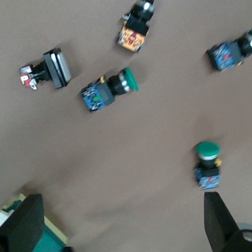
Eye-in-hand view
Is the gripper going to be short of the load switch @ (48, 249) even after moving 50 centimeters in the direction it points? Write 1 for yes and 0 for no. 0
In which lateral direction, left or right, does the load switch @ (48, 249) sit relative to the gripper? left
